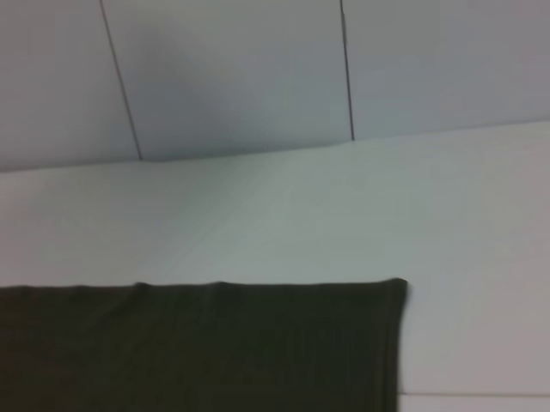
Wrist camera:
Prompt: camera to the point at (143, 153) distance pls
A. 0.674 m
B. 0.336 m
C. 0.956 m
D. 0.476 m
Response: C.

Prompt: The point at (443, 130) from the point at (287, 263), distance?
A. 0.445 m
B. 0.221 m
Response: A.

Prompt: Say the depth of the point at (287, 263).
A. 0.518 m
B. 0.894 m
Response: A.

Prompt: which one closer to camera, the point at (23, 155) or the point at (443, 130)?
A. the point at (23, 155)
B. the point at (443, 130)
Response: B.

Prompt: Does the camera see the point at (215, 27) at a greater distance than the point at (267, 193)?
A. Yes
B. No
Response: A.

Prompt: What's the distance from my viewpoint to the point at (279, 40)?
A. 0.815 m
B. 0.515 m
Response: A.

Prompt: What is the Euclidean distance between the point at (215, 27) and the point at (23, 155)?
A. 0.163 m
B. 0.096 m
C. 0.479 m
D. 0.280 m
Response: C.

